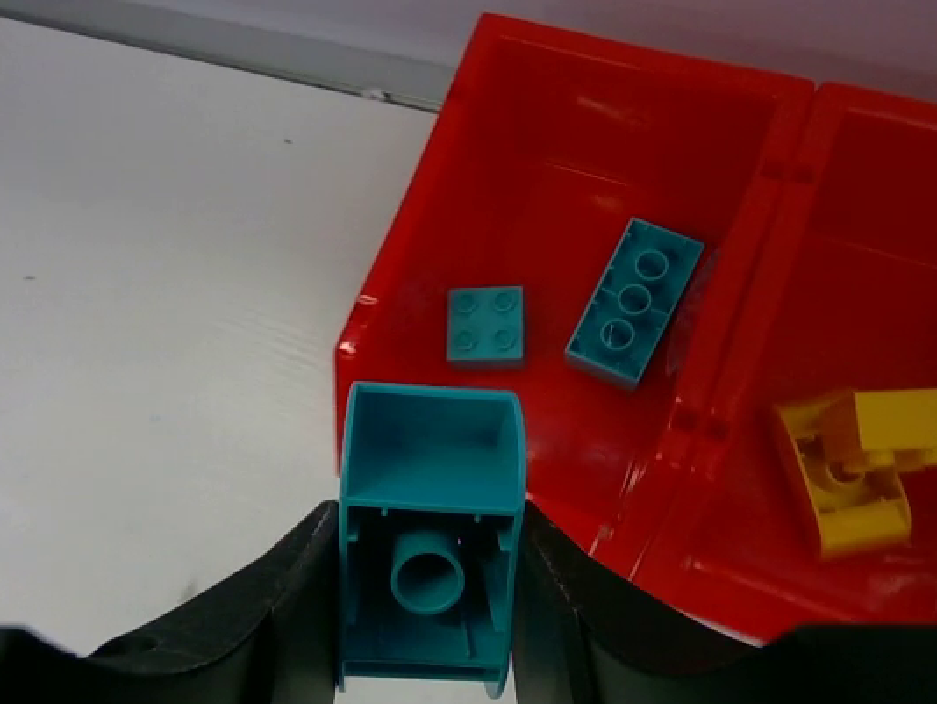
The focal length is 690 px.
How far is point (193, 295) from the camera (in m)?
0.344
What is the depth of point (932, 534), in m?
0.256
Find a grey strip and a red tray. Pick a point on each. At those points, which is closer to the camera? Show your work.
Grey strip: pixel (413, 83), depth ~ 34.7 cm
Red tray: pixel (567, 132), depth ~ 28.2 cm
Depths: 28.2 < 34.7
Closer to the camera: red tray
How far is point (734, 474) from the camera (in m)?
0.274
